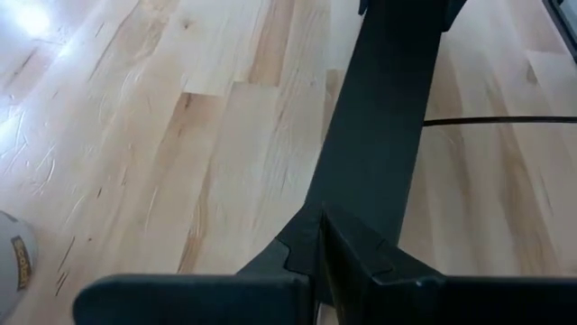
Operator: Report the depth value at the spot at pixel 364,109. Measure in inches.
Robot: 6.2 inches
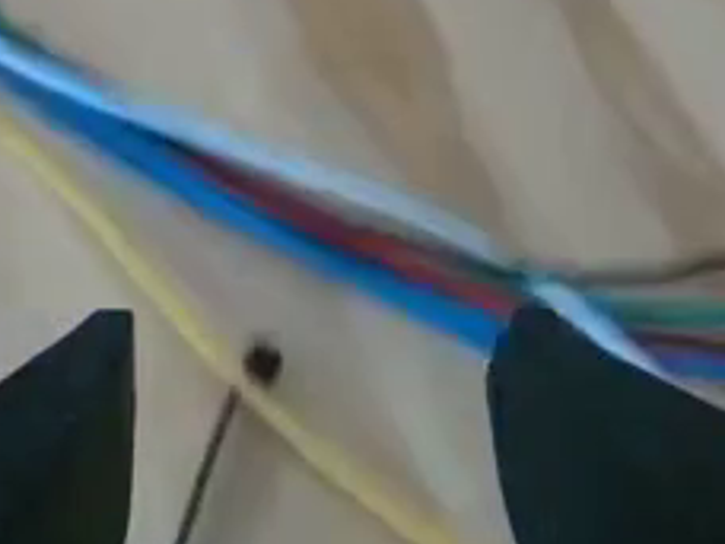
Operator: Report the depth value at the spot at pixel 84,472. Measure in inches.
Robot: 2.8 inches
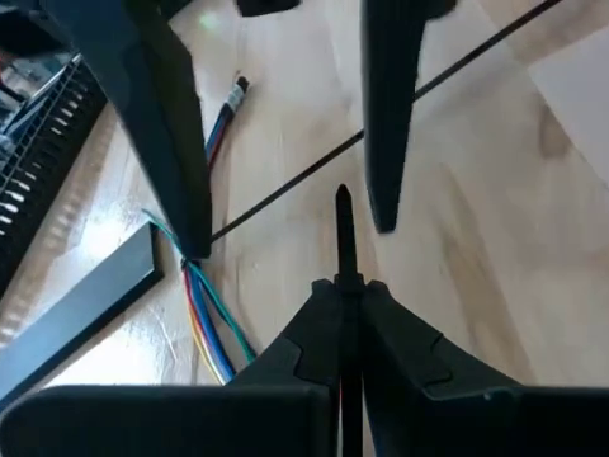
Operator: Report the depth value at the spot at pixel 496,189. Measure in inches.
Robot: 6.7 inches
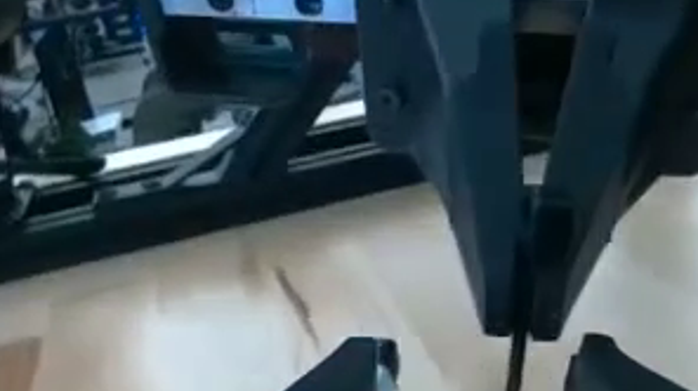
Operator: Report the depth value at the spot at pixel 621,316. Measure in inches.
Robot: 9.8 inches
